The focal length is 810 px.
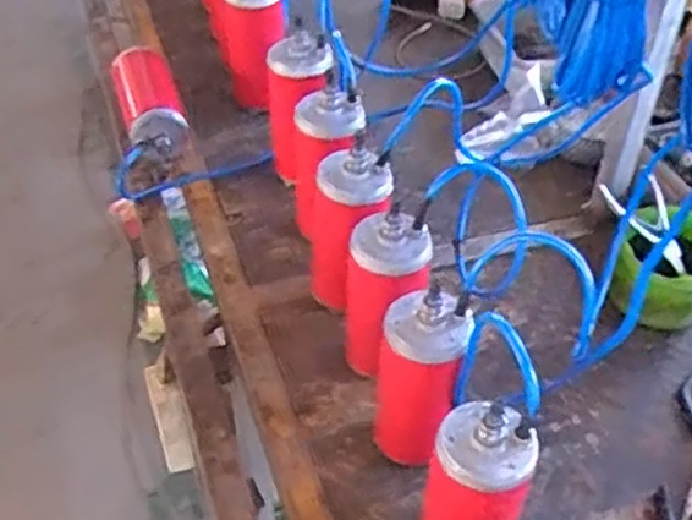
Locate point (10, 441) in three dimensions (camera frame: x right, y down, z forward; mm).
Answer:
(-789, 427, 1913)

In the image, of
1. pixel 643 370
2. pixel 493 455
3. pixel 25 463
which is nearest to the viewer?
pixel 493 455

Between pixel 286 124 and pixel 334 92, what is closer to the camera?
pixel 334 92

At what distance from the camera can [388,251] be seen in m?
0.728

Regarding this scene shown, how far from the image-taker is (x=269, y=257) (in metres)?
0.962

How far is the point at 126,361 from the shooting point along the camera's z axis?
6.014ft

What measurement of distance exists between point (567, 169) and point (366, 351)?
455 mm

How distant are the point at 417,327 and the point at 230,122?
0.555m

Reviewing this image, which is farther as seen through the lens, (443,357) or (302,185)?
(302,185)

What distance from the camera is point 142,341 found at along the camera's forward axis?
5.942 feet

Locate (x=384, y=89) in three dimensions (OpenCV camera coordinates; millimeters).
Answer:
(49, -212, 1040)

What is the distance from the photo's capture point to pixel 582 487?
74.7cm

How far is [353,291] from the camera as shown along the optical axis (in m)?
0.797

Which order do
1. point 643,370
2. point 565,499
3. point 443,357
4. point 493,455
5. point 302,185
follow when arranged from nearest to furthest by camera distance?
1. point 493,455
2. point 443,357
3. point 565,499
4. point 643,370
5. point 302,185

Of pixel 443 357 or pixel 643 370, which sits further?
pixel 643 370

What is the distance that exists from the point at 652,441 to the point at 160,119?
69.0 cm

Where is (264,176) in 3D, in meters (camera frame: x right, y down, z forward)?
(-0.102, -0.103, 1.037)

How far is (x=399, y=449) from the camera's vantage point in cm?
75.9

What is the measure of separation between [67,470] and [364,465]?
1416 mm

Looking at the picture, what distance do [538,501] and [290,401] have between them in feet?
0.855

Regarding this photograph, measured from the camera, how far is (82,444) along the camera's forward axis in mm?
1942

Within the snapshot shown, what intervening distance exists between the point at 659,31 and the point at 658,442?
406 millimetres

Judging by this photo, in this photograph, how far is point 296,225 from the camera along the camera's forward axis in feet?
3.180
